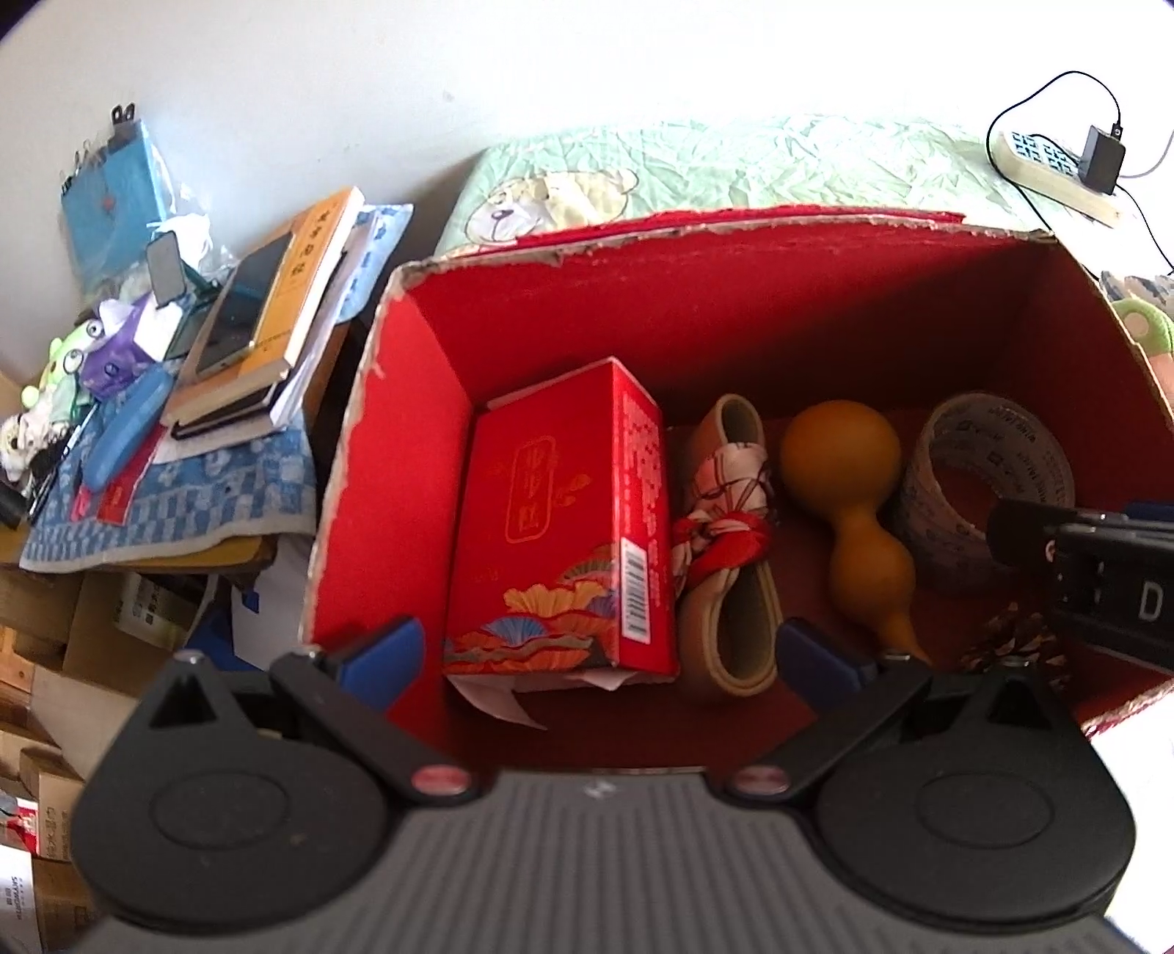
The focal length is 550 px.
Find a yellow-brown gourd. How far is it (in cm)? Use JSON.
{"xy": [852, 500], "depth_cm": 21.9}
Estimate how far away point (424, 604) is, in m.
0.200
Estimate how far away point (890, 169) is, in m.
0.411
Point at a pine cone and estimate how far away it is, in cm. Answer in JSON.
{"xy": [1017, 646], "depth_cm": 17.2}
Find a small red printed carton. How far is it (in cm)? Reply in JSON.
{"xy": [558, 529], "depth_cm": 20.8}
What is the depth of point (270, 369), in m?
0.356
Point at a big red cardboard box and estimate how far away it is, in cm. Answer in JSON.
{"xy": [412, 353], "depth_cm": 20.7}
